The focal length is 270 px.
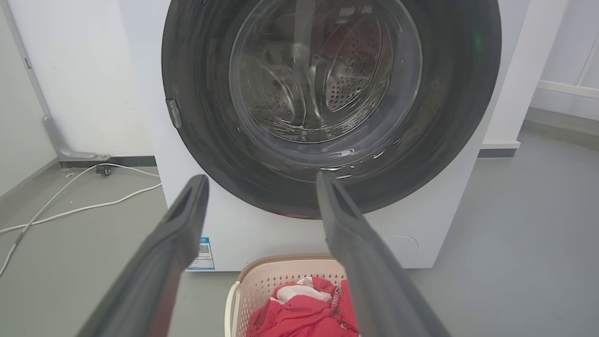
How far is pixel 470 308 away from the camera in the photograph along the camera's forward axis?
0.642 metres

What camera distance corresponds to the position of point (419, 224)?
2.032ft

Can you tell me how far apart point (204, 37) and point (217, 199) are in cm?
30.3

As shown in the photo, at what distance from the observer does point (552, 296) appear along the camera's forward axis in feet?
2.205

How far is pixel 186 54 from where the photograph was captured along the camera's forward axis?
1.240ft

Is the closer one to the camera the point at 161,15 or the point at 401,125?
the point at 161,15

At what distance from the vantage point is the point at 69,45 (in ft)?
2.888

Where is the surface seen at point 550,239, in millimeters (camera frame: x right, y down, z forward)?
(738, 209, 840)

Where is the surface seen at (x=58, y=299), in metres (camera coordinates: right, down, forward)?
(-0.590, 0.324, 0.604)

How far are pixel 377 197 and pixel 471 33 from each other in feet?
0.931

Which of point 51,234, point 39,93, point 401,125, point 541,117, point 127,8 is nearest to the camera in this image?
point 127,8

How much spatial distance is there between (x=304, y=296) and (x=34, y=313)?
642 mm

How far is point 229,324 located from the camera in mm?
408

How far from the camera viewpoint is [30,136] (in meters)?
0.918

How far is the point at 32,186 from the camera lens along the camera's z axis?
37.98 inches

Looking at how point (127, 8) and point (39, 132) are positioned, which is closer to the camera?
point (127, 8)

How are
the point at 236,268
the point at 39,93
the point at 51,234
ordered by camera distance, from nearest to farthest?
1. the point at 236,268
2. the point at 51,234
3. the point at 39,93

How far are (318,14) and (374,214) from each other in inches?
15.66

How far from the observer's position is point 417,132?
0.468 metres

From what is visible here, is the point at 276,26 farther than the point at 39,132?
No

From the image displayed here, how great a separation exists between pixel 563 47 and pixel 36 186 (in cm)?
254.2

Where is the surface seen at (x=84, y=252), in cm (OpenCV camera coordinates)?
(-62.7, 24.6, 73.4)

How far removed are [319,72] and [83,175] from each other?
1144 millimetres
